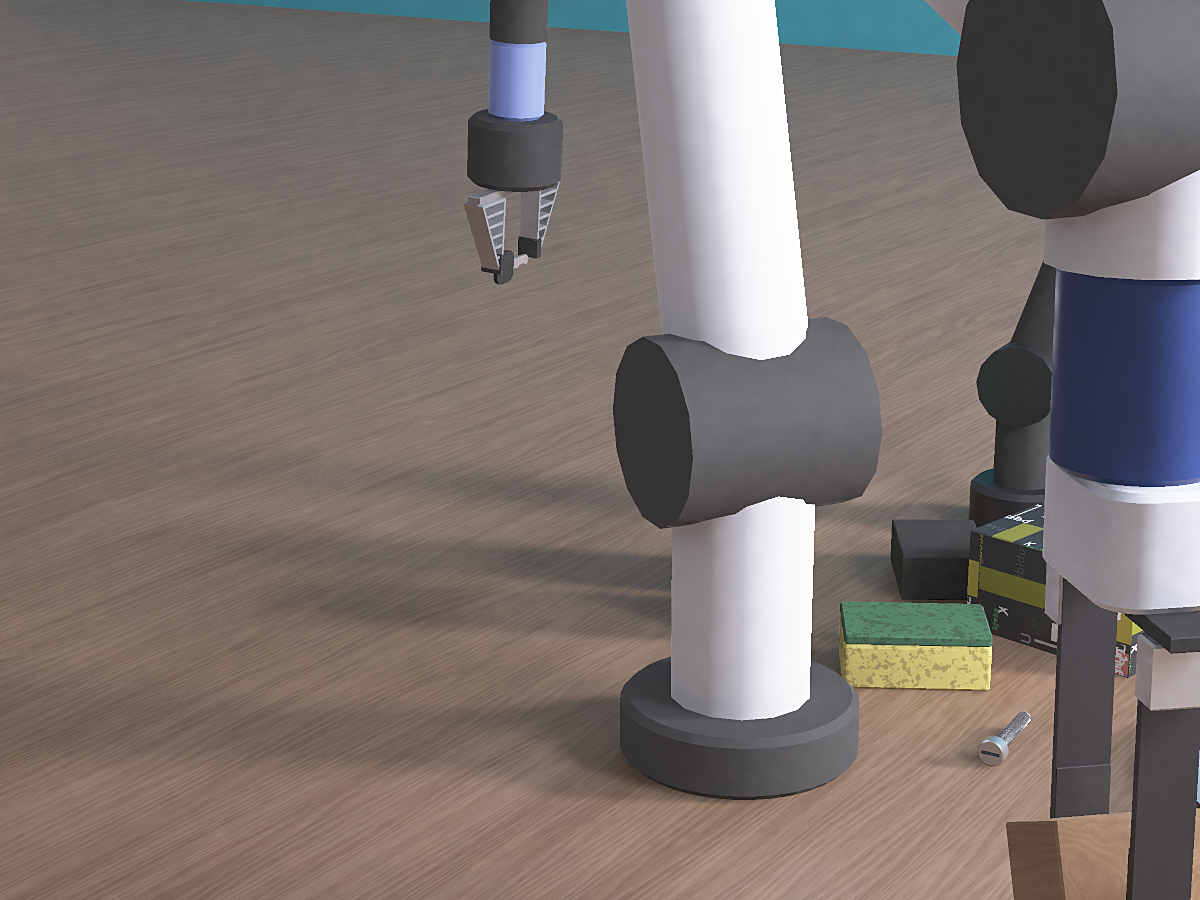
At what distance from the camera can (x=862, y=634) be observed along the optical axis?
124.9cm

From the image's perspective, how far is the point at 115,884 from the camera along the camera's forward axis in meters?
1.03

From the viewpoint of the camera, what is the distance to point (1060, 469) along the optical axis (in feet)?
2.70

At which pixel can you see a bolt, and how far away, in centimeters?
(999, 743), 115.4 centimeters

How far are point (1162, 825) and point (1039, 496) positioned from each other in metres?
0.70

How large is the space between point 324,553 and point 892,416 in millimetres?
551

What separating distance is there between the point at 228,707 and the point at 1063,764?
0.53 meters

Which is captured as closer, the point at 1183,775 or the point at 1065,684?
the point at 1183,775

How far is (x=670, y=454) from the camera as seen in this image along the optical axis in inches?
42.70

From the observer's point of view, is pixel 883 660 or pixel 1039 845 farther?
pixel 883 660

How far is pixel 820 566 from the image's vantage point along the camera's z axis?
1.46 m

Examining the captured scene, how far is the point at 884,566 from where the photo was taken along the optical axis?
145.7cm

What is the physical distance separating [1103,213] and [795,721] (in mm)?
439

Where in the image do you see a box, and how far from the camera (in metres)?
(931, 558), 1.388 metres

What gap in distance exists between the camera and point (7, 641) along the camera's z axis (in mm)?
1331

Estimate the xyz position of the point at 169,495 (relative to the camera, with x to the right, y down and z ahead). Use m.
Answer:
(-0.322, 0.034, 1.606)

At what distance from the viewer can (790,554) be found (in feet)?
3.66

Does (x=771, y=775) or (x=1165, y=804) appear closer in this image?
(x=1165, y=804)

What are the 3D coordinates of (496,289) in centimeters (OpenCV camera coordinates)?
(-10.9, -16.9, 226.6)
